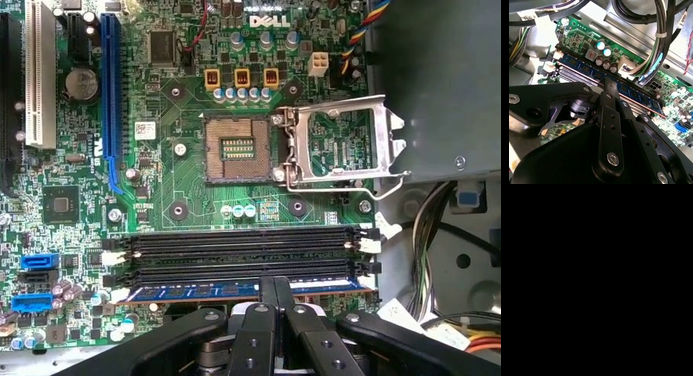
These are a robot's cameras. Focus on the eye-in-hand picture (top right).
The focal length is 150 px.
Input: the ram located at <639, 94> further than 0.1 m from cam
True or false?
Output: true
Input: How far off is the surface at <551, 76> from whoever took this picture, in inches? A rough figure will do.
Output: 7
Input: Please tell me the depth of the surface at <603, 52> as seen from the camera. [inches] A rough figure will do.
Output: 6
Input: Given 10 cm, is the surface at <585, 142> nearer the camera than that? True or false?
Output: true
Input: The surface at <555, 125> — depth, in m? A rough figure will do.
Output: 0.10
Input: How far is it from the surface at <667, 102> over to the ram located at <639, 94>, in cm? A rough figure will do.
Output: 5
